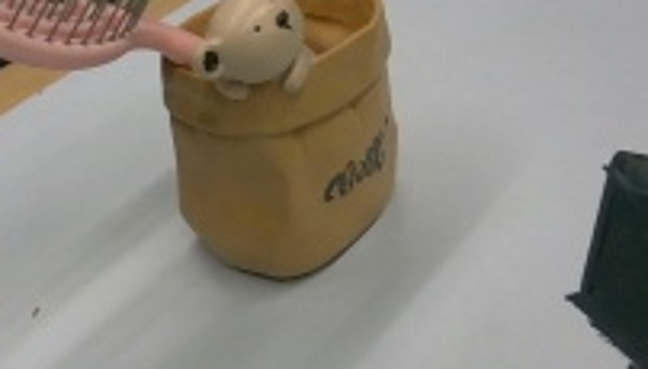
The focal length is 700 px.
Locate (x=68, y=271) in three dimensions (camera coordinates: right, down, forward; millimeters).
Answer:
(-101, 34, 263)

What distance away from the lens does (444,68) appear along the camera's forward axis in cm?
34.7

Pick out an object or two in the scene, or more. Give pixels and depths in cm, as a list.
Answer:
- little bear (251, 27): 18.4 cm

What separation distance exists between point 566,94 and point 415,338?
0.488 ft

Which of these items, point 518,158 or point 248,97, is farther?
point 518,158

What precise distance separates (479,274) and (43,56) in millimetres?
156

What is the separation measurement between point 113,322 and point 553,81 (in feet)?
0.710

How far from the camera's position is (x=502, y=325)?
224mm

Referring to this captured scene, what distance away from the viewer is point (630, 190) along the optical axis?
0.299 ft

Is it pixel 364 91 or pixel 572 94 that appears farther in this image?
pixel 572 94

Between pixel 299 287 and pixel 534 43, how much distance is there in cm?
18.6

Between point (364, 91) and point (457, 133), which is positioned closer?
point (364, 91)

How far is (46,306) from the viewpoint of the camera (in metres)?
0.250

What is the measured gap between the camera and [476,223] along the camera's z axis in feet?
0.856

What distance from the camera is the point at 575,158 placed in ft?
0.927

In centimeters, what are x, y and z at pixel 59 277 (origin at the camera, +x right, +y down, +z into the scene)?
(-10.4, 3.7, 26.2)

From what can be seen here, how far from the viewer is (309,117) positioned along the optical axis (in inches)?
8.37

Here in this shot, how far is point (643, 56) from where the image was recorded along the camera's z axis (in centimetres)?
33.4
